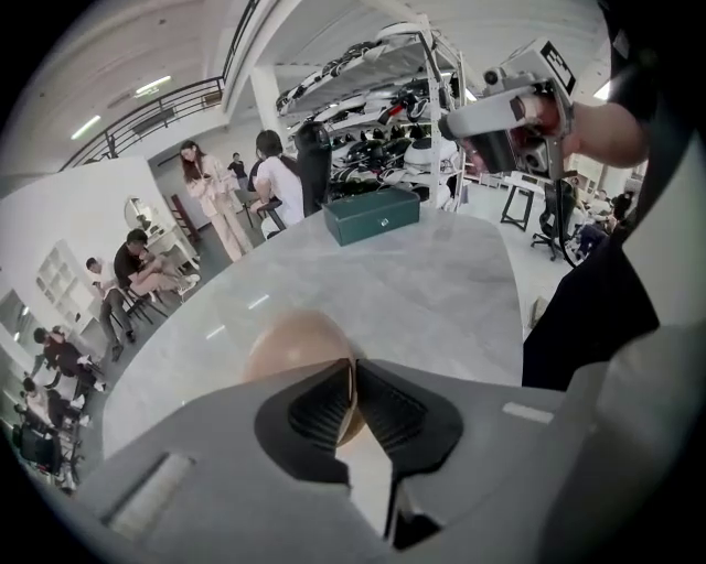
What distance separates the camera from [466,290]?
25.5cm

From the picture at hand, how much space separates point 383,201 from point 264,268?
37.6 cm

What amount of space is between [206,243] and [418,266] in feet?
13.967

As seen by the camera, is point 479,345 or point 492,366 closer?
point 492,366

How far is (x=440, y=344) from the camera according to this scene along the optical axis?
0.653ft

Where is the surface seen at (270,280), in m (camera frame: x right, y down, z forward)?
(-0.188, 0.005, 0.363)

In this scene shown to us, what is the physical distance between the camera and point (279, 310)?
290 millimetres

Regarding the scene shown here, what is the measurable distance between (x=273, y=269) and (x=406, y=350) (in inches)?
13.82

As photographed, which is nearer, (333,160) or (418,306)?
(418,306)

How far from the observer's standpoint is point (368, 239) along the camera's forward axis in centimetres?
42.5

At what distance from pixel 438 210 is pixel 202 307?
2.488 feet

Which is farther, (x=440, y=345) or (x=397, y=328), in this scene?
(x=397, y=328)

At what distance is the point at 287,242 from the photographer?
19.28 inches

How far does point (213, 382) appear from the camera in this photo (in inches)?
7.61

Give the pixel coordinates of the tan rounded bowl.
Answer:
(290,344)

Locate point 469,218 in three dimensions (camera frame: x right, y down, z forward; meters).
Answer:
(0.372, -0.190, 0.447)

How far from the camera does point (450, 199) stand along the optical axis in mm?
1166

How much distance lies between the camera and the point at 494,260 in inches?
11.63
